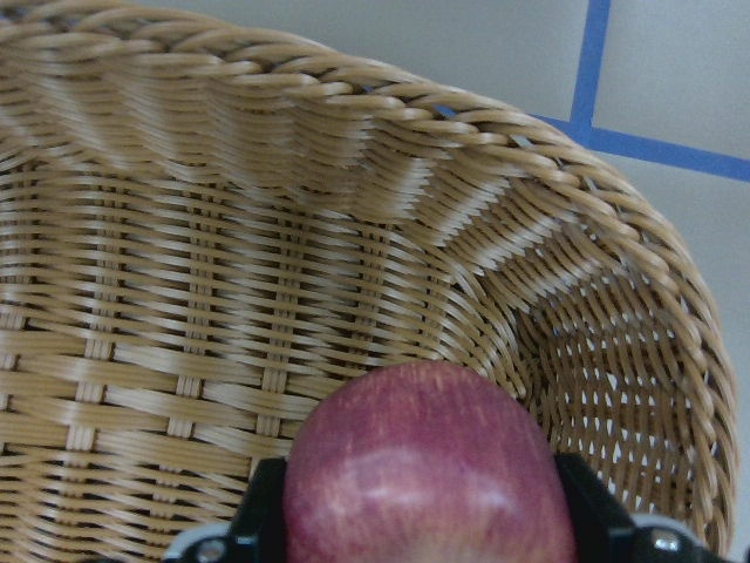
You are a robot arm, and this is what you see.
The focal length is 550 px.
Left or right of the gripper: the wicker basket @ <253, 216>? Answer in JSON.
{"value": "left"}
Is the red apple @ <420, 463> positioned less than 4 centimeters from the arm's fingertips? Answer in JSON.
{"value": true}
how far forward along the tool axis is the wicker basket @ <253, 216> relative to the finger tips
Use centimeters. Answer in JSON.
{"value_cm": 5.5}
